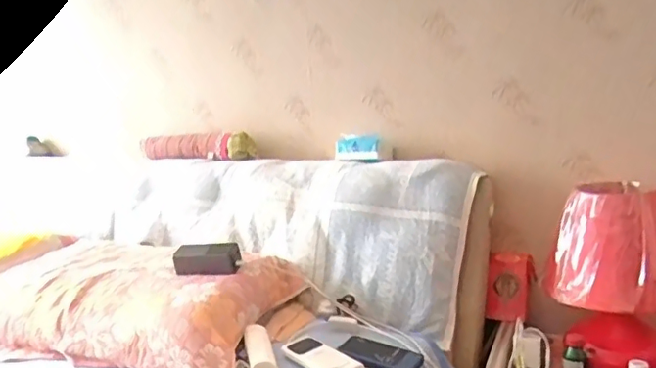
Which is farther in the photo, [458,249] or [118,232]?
[118,232]

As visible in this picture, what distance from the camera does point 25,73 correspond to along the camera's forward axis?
197.3cm

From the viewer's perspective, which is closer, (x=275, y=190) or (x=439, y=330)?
(x=439, y=330)

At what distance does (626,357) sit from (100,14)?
1.80m

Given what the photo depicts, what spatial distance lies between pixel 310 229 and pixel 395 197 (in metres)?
0.20

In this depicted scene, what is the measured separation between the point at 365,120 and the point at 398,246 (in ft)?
1.39

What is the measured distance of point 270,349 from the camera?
38.45 inches

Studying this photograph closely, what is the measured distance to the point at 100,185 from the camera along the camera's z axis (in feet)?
5.61

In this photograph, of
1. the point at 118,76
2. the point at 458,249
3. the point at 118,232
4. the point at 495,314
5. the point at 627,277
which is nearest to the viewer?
the point at 627,277

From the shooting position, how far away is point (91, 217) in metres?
1.53

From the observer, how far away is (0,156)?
1976mm

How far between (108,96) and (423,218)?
1.24 meters

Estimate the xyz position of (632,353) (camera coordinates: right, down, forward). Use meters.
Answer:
(0.567, 0.316, 1.027)

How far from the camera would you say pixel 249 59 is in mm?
1553

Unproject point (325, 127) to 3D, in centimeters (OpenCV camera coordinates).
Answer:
(-0.7, -15.3, 150.6)

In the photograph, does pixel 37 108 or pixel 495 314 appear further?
pixel 37 108

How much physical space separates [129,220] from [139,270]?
37.3 cm

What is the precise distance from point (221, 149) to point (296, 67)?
29.9 centimetres

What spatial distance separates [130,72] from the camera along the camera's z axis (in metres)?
1.83

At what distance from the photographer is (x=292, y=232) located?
1.24m

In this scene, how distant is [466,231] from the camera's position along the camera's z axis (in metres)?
1.16

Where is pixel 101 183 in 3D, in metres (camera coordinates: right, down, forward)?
(-0.711, -0.002, 1.733)

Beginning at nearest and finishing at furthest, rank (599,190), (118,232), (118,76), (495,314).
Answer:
(599,190)
(495,314)
(118,232)
(118,76)
